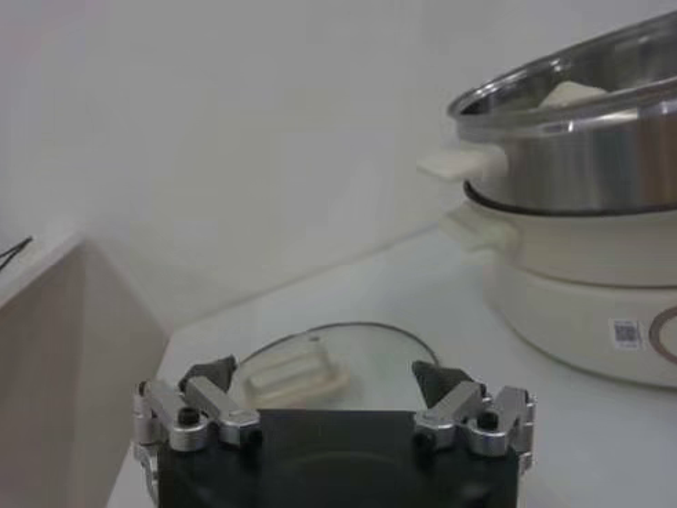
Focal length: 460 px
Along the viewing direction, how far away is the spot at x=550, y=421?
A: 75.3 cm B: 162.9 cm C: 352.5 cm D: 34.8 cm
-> D: 34.8 cm
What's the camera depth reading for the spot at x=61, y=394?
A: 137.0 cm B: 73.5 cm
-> B: 73.5 cm
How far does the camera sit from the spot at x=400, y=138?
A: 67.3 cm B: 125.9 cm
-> A: 67.3 cm
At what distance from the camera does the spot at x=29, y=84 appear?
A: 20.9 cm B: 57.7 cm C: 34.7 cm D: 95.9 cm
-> B: 57.7 cm
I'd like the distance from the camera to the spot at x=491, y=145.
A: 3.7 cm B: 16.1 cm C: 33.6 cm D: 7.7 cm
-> C: 33.6 cm
